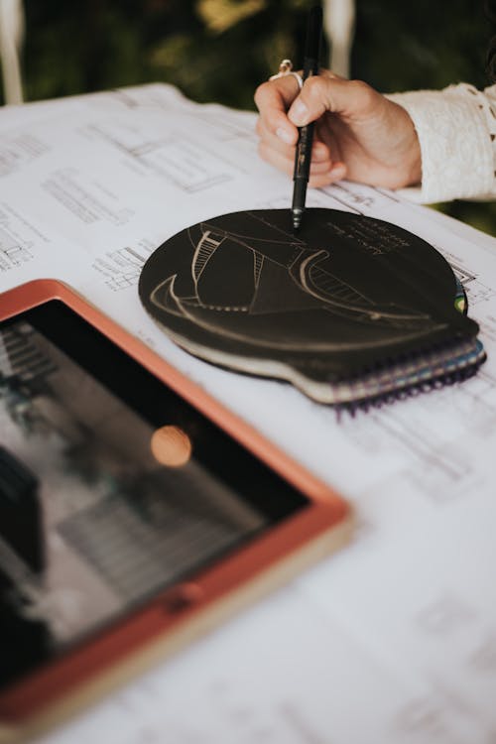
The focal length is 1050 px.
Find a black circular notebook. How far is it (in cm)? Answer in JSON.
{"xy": [314, 304], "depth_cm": 51.5}
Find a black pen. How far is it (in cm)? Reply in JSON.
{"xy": [309, 129], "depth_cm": 62.1}
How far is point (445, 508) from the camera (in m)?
0.453
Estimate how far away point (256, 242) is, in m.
0.562
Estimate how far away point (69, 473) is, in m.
0.444
